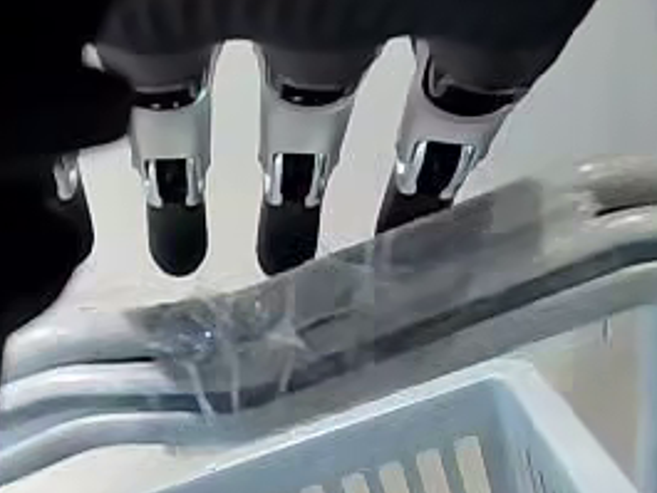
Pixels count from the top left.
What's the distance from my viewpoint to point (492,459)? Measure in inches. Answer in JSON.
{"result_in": 12.5}
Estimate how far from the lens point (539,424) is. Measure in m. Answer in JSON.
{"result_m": 0.278}
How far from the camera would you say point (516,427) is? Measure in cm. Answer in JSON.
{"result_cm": 30.1}
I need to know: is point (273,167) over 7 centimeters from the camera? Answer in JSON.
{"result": true}
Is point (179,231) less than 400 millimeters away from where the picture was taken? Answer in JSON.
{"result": true}
